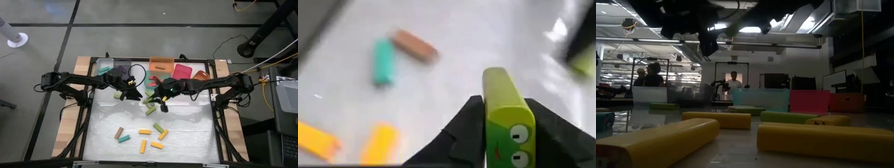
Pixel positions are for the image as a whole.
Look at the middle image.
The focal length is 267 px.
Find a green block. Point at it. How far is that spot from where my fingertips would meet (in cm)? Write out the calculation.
Where the fingertips would meet: at (500, 110), depth ≈ 10.9 cm
Green block: at (506, 134), depth ≈ 7.9 cm
Ahead = object depth - fingertip depth = 7.9 - 10.9 = -3.0 cm
Right of the fingertips ≈ -0.1 cm
Down from the fingertips ≈ 0.2 cm
Total distance = sqrt(ahead^2 + right^2 + down^2) = sqrt((-3.0)^2 + (-0.1)^2 + 0.2^2) = 3.0 cm
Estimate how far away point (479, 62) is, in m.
0.382
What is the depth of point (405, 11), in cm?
45.8
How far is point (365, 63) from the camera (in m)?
0.393
